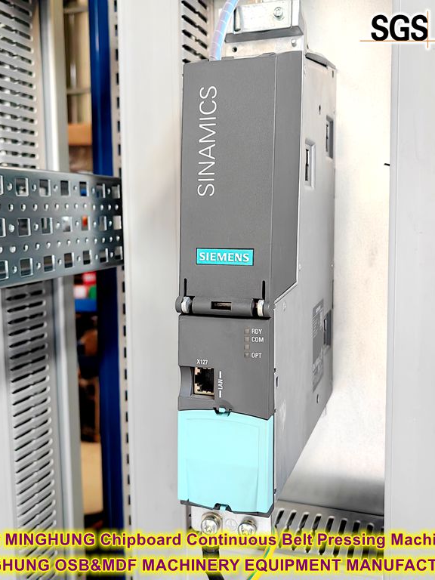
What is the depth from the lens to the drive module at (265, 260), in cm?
38.2
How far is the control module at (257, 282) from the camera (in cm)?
38.2
